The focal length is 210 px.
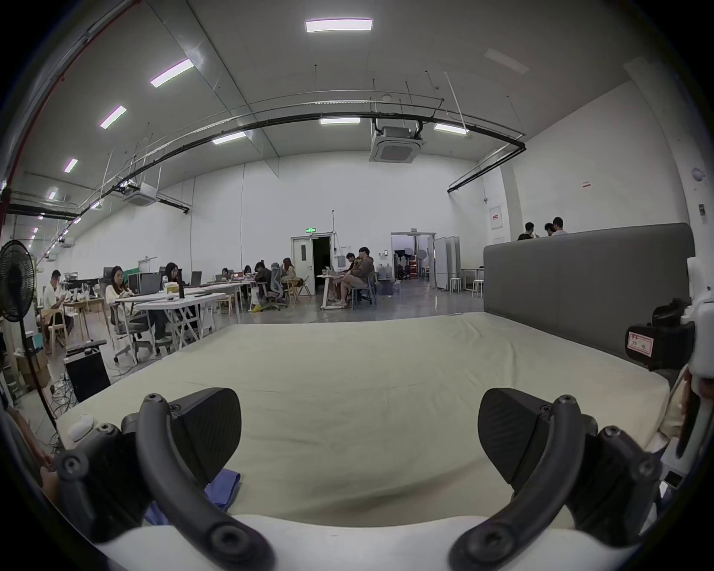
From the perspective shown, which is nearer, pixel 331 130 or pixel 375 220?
pixel 331 130

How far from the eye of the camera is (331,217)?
7114 mm

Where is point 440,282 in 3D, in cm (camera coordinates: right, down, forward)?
(291.0, -12.3, 704.5)

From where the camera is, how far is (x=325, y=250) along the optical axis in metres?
7.212

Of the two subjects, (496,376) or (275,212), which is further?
(275,212)

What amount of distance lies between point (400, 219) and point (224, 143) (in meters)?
6.762

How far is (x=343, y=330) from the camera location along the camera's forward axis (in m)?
1.290

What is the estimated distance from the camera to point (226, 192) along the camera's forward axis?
666.3 cm

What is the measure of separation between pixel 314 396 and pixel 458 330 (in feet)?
2.906

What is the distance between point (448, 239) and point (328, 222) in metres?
4.091

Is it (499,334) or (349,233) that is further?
(349,233)

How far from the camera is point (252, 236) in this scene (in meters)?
6.925

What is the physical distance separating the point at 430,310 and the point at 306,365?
3.753m

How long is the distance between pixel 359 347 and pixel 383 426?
559mm

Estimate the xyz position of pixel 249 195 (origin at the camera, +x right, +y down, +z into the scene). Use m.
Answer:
(-4.013, -3.386, 6.772)

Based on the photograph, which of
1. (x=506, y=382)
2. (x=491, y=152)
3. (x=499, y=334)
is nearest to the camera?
(x=506, y=382)

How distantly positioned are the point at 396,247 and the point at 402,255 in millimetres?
382

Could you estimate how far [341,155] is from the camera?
6.920 meters

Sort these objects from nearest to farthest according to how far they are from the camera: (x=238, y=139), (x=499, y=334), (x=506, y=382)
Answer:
(x=506, y=382)
(x=499, y=334)
(x=238, y=139)

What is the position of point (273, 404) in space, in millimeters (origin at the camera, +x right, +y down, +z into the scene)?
(-239, 339, 516)

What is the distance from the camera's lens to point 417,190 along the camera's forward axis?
724.9 centimetres

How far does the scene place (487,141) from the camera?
17.961ft

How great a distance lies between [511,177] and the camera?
6075mm
